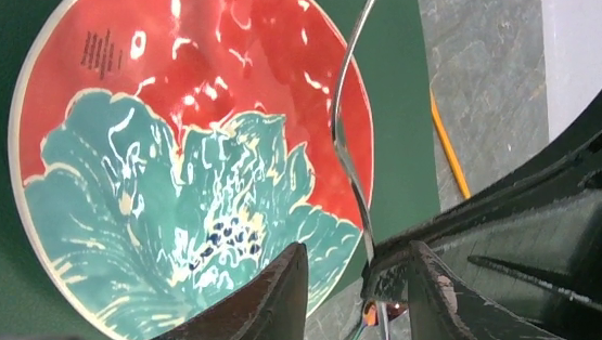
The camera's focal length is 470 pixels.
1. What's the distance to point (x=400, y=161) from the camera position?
From the viewpoint of this photo, point (x=400, y=161) is 0.403 m away.
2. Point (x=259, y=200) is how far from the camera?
Looking through the camera, point (x=259, y=200) is about 0.287 m away.
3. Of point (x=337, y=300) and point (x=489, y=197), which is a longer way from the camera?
Of point (x=337, y=300) and point (x=489, y=197), the more remote from the camera is point (x=337, y=300).
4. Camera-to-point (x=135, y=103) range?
The camera depth at point (x=135, y=103) is 0.235 m.
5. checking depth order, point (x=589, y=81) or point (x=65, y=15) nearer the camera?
Between point (x=589, y=81) and point (x=65, y=15), the lens is nearest to point (x=65, y=15).
